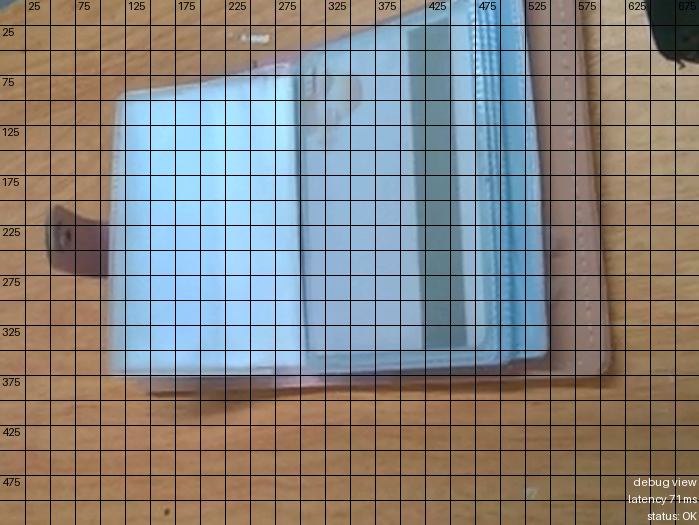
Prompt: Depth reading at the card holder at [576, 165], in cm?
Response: 20.0 cm.

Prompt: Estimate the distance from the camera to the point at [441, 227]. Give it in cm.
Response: 20.9 cm.

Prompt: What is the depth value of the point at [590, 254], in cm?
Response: 19.7 cm.

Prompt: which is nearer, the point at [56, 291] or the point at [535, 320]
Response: The point at [535, 320].

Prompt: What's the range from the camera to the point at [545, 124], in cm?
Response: 20.6 cm.

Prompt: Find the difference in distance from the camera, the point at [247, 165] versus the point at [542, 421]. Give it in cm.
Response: 4.5 cm.

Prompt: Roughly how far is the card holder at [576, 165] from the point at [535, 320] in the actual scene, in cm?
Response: 3.8 cm.

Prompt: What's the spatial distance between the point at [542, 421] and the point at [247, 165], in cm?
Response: 11.4 cm.

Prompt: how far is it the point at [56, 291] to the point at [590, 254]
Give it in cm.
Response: 20.5 cm.

